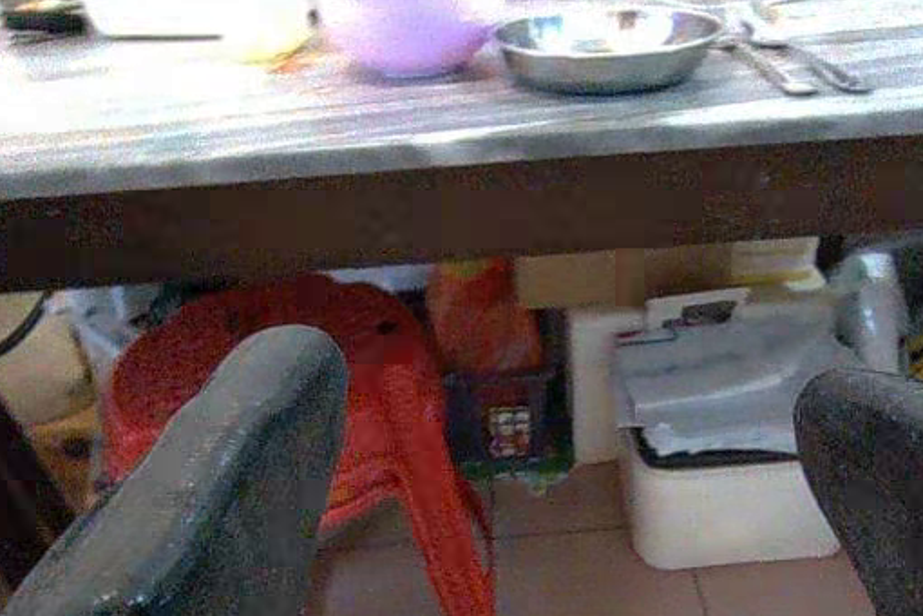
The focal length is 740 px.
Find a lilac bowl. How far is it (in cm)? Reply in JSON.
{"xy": [409, 19], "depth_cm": 48.1}
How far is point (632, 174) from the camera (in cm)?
44.0
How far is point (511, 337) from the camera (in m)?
1.104
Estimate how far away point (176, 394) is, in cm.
66.6
